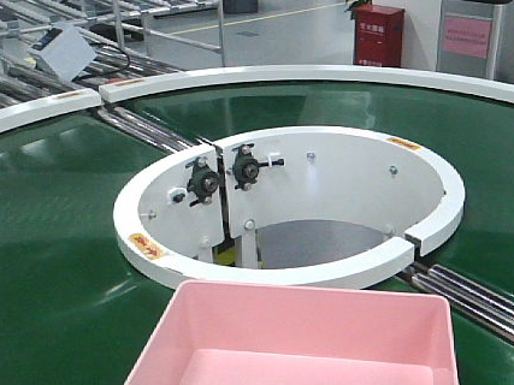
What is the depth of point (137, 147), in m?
1.384
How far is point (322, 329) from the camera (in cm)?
72.4
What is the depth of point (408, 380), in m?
0.711
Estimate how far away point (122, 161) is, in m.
1.307
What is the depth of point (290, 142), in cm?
135.0
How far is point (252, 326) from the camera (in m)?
0.736
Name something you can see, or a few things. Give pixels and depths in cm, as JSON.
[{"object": "grey control box", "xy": [64, 49], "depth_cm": 196.7}, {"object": "grey water dispenser", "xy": [486, 16], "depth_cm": 328.3}]
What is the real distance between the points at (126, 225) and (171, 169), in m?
0.231
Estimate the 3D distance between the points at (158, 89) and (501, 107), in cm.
97.4
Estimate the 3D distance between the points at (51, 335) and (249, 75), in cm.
114.7
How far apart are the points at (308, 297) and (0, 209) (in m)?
0.709
